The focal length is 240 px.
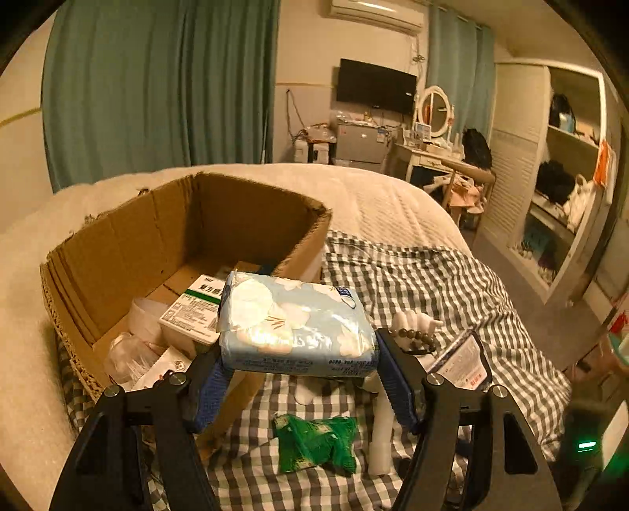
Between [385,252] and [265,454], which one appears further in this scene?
[385,252]

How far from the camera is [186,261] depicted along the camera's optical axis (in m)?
0.371

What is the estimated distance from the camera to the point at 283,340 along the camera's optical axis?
0.100 meters

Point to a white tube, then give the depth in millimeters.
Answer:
[381,440], 182 millimeters

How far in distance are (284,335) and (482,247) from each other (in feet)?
8.179

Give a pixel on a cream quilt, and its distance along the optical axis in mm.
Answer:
[385,204], 517 mm

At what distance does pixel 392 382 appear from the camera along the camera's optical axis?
90mm

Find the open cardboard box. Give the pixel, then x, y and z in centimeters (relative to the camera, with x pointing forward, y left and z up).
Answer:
(118, 244), at (24.1, 23.8, 3.1)

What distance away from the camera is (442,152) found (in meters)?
1.770

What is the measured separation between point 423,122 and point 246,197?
232.1 centimetres

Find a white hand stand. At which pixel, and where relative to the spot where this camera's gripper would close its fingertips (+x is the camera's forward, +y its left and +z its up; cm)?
(410, 321), offset (15.9, -13.7, -3.4)

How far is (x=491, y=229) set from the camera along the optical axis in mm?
1982

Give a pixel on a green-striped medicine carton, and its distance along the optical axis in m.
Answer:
(195, 311), 0.196 m

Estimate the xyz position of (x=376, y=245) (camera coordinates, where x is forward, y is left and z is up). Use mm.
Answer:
(444, -134, 44)

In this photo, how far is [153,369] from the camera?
16.9 cm

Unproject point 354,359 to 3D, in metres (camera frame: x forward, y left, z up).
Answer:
(0.104, -0.022, -0.042)

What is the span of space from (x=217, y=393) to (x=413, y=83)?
2.576 m

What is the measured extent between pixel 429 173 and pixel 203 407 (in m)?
2.179

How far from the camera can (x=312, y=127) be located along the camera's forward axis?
5.884ft

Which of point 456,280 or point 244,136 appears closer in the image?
point 456,280

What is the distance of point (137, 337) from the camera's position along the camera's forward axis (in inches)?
7.83

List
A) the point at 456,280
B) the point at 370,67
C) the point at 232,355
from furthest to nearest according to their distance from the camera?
the point at 370,67 > the point at 456,280 > the point at 232,355

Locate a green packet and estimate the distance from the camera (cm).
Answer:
(315,442), 17.5 cm
